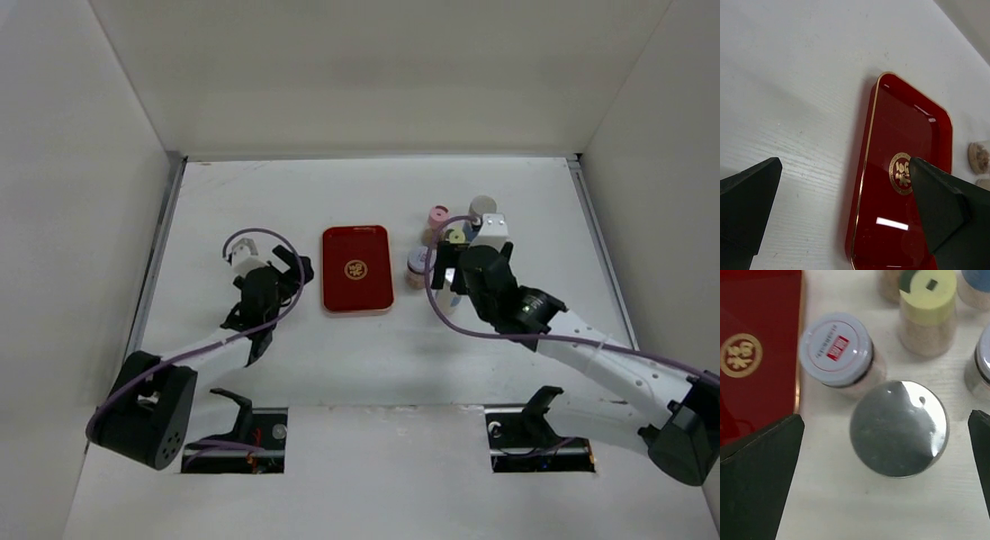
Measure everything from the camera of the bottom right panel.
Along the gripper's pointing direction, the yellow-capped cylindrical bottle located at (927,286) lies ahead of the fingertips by 12.5 centimeters.
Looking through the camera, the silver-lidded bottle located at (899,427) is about 16.6 centimeters away.
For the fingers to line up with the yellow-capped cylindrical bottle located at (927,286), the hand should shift 3.2 centimeters right.
